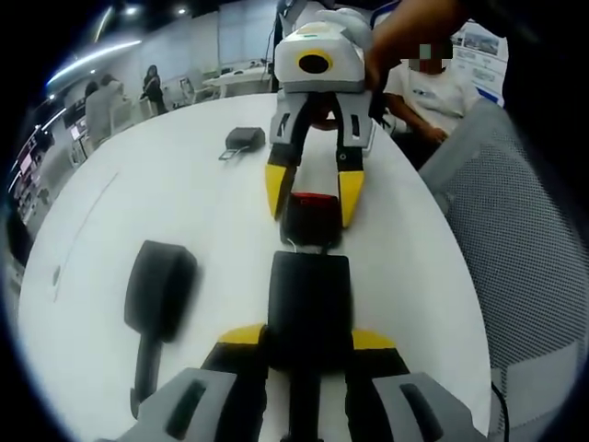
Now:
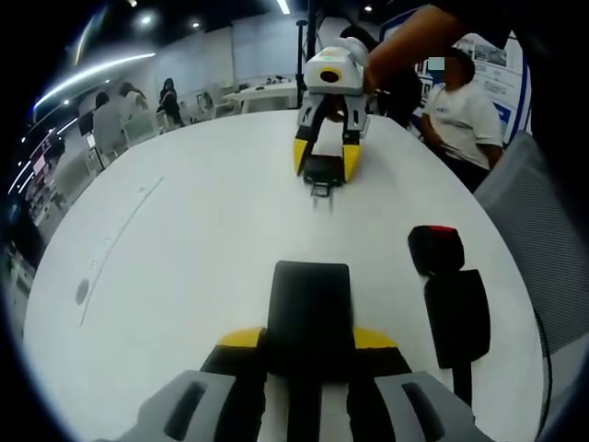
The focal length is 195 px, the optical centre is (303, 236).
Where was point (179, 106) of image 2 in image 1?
[163, 92]
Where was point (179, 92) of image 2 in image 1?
[162, 78]
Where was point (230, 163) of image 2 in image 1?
[162, 153]
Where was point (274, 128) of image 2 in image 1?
[215, 115]
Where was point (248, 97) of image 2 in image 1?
[226, 82]
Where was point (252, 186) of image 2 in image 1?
[165, 172]
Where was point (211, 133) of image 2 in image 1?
[165, 125]
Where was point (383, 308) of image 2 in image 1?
[206, 272]
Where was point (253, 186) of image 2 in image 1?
[166, 172]
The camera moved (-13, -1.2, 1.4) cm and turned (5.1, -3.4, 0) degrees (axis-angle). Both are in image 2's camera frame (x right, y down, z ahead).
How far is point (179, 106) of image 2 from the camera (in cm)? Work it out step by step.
In image 1: (163, 92)
Lens distortion: too large to triangulate
Depth by eye ≈ 281.4 cm
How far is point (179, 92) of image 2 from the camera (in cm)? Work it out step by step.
In image 1: (162, 78)
Lens distortion: too large to triangulate
Depth by eye ≈ 259.5 cm
